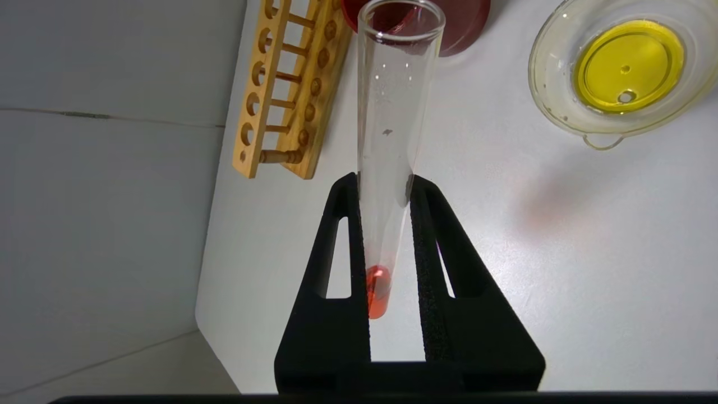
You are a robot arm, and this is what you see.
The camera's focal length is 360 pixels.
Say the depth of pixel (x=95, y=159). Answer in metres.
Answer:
Around 0.463 metres.
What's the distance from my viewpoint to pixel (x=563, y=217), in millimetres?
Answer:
I'd estimate 249 millimetres.
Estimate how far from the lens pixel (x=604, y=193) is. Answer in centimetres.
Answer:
It's 23.2 centimetres away.
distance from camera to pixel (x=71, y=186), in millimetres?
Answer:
Roughly 459 millimetres from the viewpoint.
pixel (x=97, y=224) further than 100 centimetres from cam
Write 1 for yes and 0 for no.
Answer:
0
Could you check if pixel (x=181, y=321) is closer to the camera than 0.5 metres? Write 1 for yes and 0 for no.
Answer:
0
